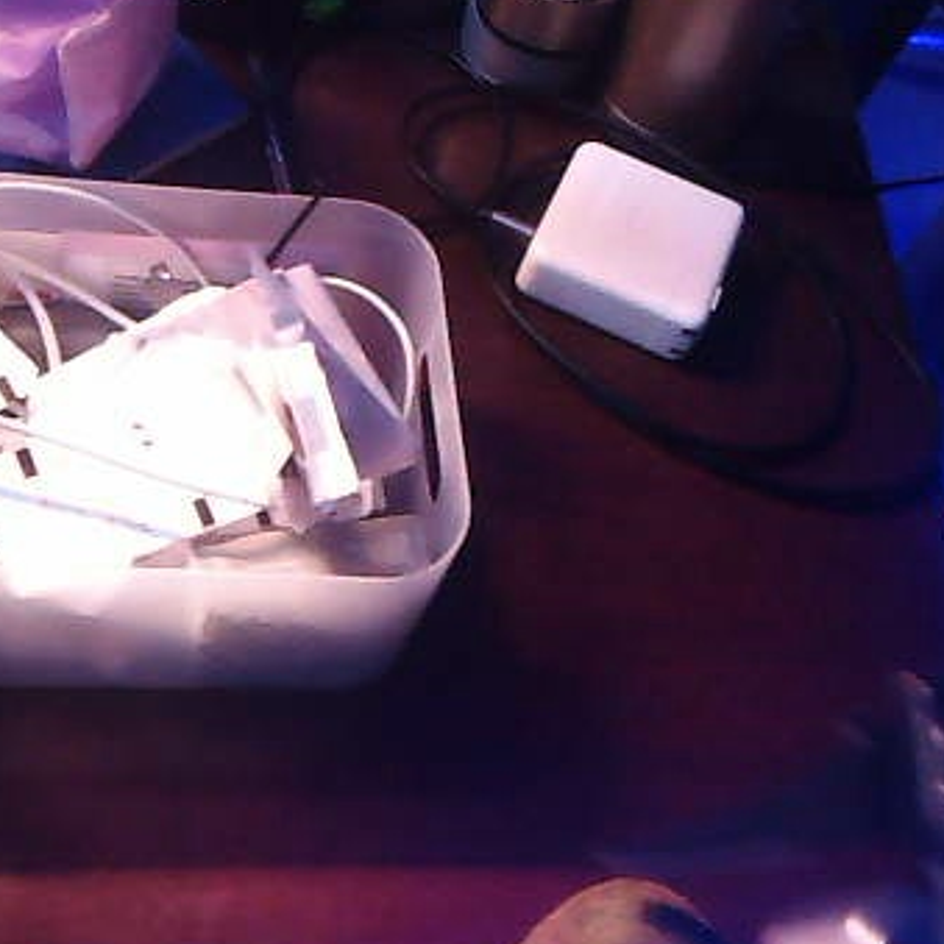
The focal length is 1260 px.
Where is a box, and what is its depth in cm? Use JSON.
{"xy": [210, 622], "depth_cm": 38.9}
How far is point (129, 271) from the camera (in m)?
0.452
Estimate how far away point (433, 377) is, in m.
0.428
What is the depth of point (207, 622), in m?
0.389
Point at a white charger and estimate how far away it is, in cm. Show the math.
Position in the image: (630, 252)
Edge pixels: (547, 210), (720, 288)
Size in the image = √((720 − 547)² + (288 − 210)²) = 190 px
Real size ≈ 7.9 cm
Distance from the camera = focal length × real size / size in the image = 1260 × 7.9 / 190 = 52.4 cm
